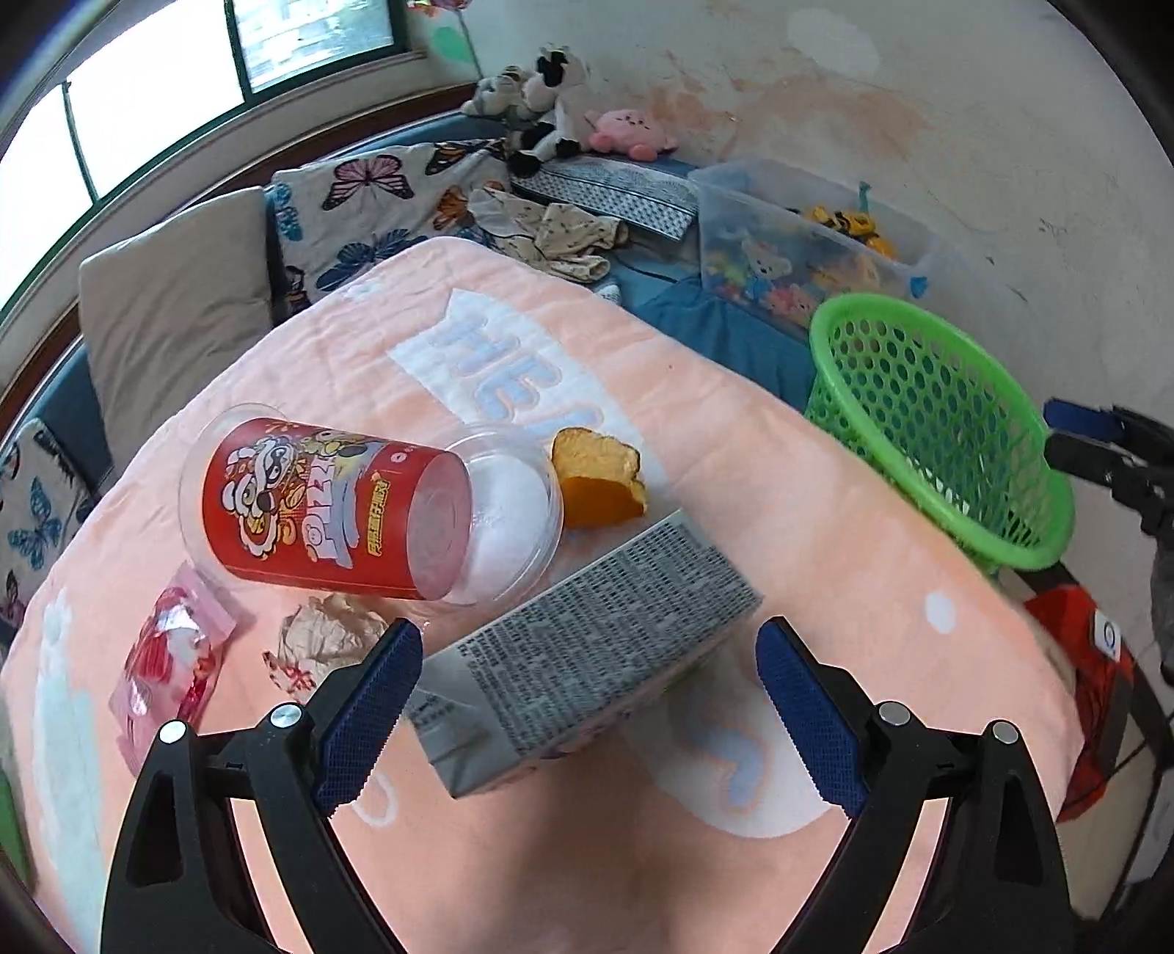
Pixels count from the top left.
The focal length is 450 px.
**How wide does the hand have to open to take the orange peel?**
The breadth of the orange peel is about 0.039 m.

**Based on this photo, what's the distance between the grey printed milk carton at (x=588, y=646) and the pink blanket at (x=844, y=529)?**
Straight-line distance, the grey printed milk carton to the pink blanket: 0.154 m.

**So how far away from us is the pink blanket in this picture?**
The photo places the pink blanket at a depth of 0.200 m.

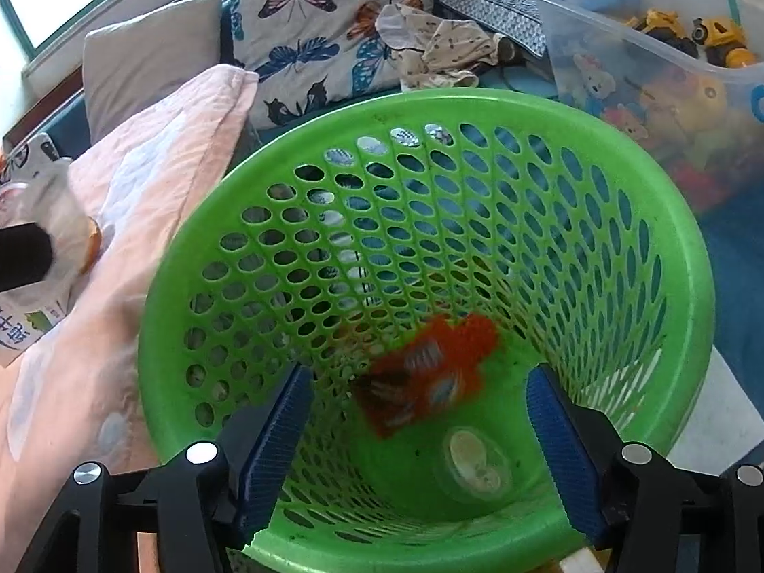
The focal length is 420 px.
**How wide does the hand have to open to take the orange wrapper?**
The breadth of the orange wrapper is about 0.071 m.

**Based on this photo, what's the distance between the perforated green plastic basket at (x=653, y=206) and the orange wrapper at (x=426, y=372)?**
Straight-line distance, the perforated green plastic basket to the orange wrapper: 0.243 m.

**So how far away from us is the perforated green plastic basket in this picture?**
The photo places the perforated green plastic basket at a depth of 0.173 m.

